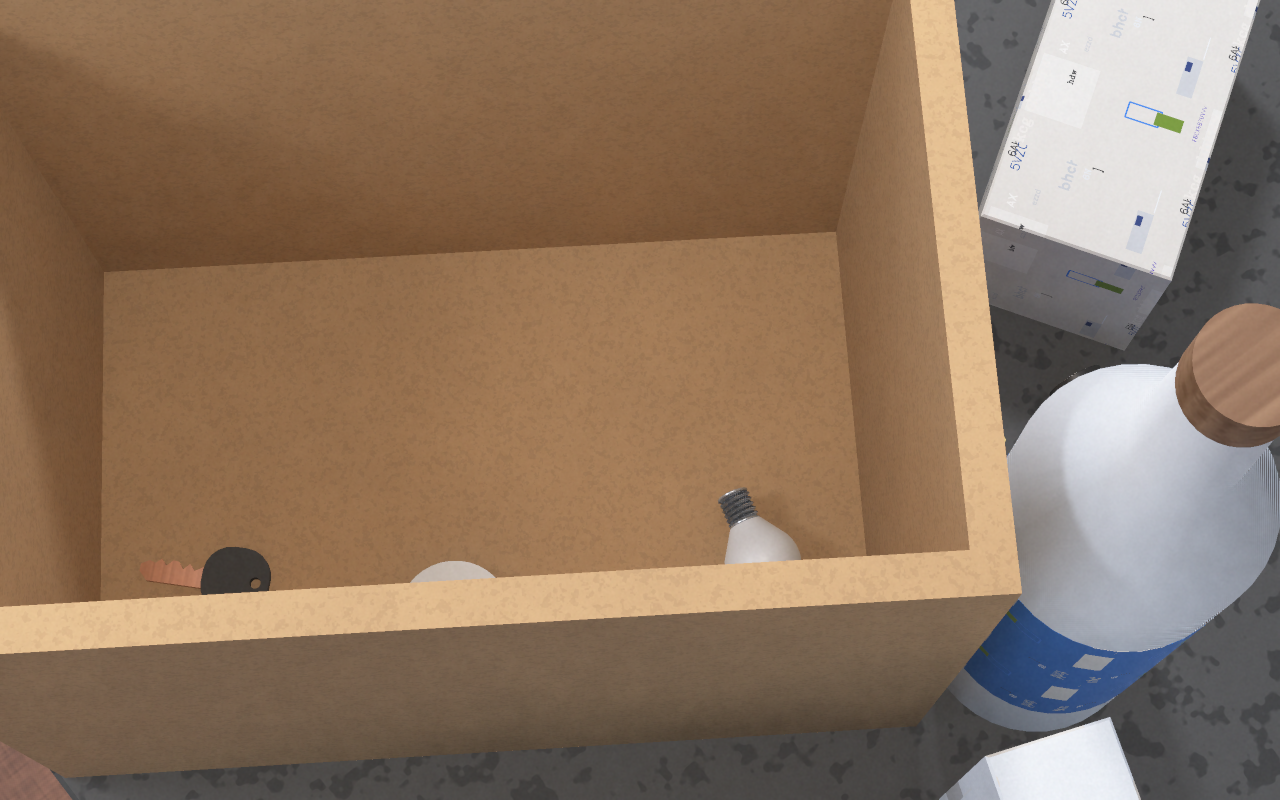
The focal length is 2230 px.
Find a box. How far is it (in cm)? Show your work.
Location: (1108, 159)
Endpoints: (1011, 117), (1203, 179)
Size in the image = sqrt((1203 - 1011)^2 + (179 - 117)^2) = 202 px
Actual size: about 6.9 cm
Depth = focal length * actual size / size in the image = 2230 * 6.9 / 202 = 76.2 cm
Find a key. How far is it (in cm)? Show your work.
Location: (215, 572)
Endpoints: (143, 575), (269, 567)
Size in the image = sqrt((269 - 143)^2 + (575 - 567)^2) = 126 px
Actual size: about 4.5 cm
Depth = focal length * actual size / size in the image = 2230 * 4.5 / 126 = 79.6 cm
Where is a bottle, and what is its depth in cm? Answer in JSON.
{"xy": [1133, 522], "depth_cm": 58.1}
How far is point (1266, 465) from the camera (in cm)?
59.8
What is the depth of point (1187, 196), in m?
0.767
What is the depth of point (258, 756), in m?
0.762
